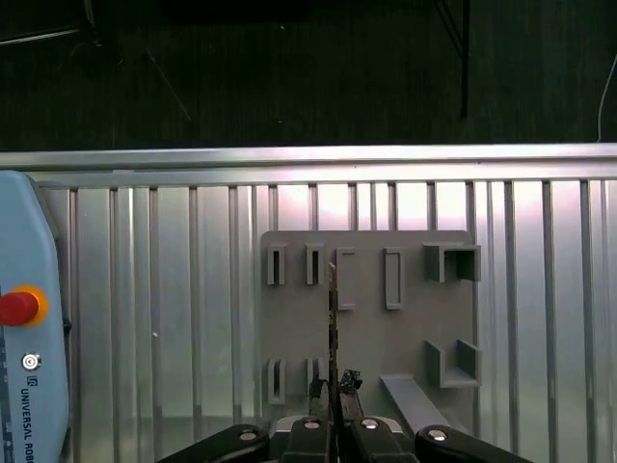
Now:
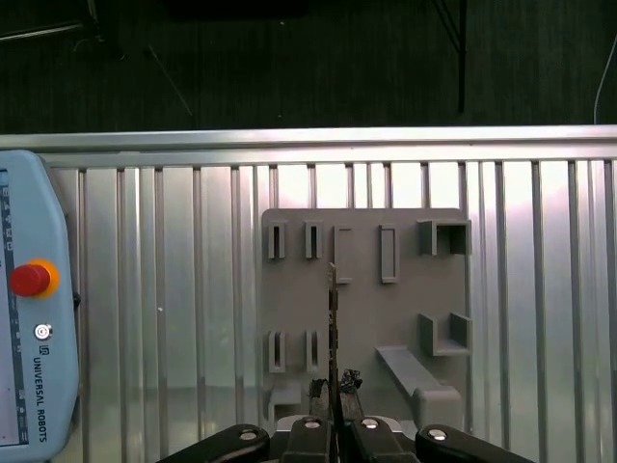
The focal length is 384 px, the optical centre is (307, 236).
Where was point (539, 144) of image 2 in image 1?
[549, 162]
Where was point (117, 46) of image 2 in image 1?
[115, 50]
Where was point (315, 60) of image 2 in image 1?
[316, 64]
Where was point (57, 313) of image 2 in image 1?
[46, 342]
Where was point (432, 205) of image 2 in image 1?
[438, 227]
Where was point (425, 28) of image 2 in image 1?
[427, 32]
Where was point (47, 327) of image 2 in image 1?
[36, 357]
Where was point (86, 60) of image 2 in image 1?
[83, 64]
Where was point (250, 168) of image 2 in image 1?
[248, 188]
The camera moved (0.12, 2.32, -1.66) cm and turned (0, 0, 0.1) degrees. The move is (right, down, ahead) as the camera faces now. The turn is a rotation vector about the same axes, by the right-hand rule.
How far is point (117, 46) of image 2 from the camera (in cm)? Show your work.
Same point in image 1: (115, 50)
Lens distortion: small
Without the rotation = (115, 50) rotated by (0, 0, -0.1) degrees = (115, 50)
Shift in y = 50 - 46 = 4 px, too small to triangulate
Depth by eye ≈ 120.7 cm
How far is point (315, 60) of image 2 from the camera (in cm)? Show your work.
Same point in image 1: (316, 64)
Lens distortion: small
Without the rotation = (316, 64) rotated by (0, 0, -0.1) degrees = (316, 64)
Shift in y = 64 - 60 = 4 px, too small to triangulate
Depth by eye ≈ 121.4 cm
